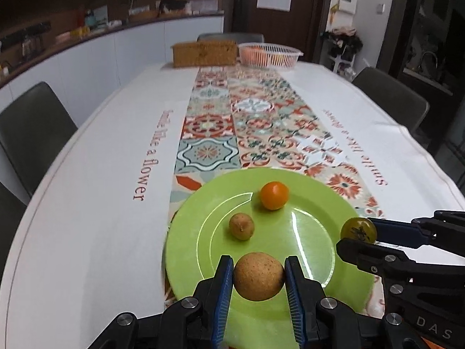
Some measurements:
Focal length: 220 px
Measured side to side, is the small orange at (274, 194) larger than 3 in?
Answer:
no
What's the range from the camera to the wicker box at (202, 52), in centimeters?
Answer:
67.1 cm
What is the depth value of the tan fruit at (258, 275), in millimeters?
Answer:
106 mm
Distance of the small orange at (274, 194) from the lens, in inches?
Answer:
9.7 in
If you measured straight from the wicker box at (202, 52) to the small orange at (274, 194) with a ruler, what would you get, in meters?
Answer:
0.750 m
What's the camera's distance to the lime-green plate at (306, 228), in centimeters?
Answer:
24.8 cm
